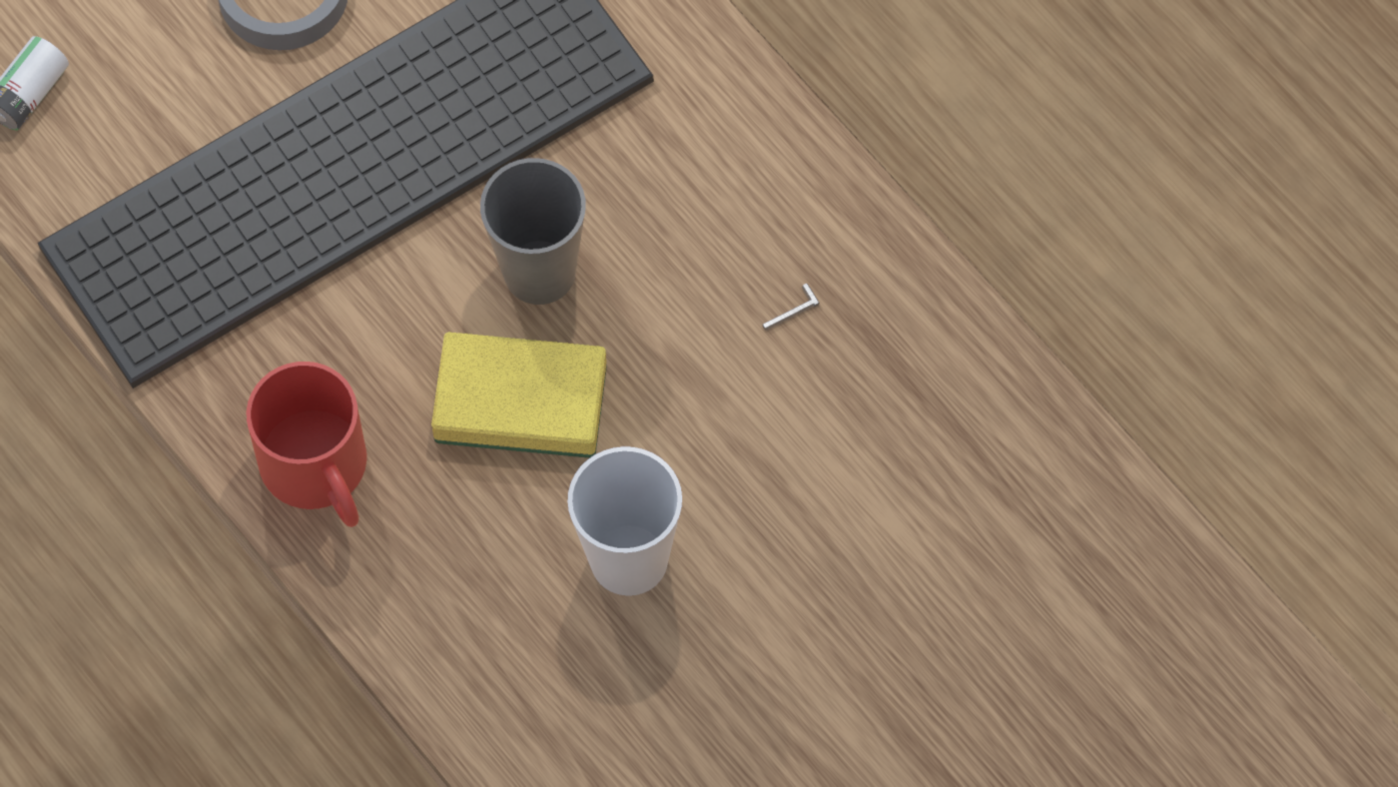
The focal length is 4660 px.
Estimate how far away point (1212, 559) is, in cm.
319.5
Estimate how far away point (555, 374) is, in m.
3.225
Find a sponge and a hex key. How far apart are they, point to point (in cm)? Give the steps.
Sponge: pixel (519, 394), depth ≈ 321.9 cm
Hex key: pixel (796, 310), depth ≈ 326.9 cm
Difference in the image plane ≈ 20.1 cm
Depth difference = 326.9 − 321.9 = 5.0 cm
Distance = √(difference in the image plane² + depth difference²) = √(20.1² + 5.0²) = 20.7 cm
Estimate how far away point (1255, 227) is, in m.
4.321
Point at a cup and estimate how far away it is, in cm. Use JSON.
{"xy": [626, 517], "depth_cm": 319.6}
